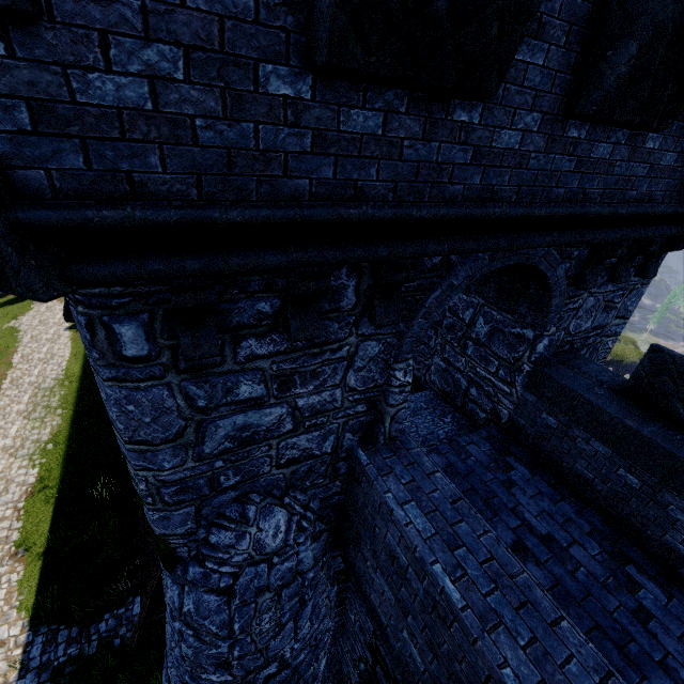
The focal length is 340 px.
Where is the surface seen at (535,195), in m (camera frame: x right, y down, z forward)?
(2.01, -1.52, 3.55)

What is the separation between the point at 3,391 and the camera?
2016 centimetres

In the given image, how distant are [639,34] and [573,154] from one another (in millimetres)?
987

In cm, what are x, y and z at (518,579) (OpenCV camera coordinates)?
(189, 254, 366)

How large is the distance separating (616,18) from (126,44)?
141 inches

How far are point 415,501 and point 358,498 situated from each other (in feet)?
3.63

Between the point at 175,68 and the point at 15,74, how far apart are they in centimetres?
71

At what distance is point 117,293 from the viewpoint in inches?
105

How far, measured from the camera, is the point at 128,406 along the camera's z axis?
3250 mm

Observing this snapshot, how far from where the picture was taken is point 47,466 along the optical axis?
16.2m

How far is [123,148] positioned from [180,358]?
1.80 metres

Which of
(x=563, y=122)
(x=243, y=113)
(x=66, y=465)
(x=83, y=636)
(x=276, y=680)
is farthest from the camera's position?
(x=66, y=465)

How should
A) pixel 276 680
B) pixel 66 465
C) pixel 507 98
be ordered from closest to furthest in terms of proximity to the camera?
pixel 507 98, pixel 276 680, pixel 66 465

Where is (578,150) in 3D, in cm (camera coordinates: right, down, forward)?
(243, -197, 351)

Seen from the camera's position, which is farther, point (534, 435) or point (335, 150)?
point (534, 435)

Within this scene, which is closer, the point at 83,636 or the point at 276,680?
the point at 276,680

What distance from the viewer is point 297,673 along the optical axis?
6.40 metres

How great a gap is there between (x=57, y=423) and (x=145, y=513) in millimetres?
19299

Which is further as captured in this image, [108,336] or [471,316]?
[471,316]

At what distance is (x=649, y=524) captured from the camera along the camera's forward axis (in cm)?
499

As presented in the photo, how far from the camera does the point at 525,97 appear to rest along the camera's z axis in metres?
2.91

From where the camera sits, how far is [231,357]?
3422 mm

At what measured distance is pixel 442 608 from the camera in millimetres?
3637
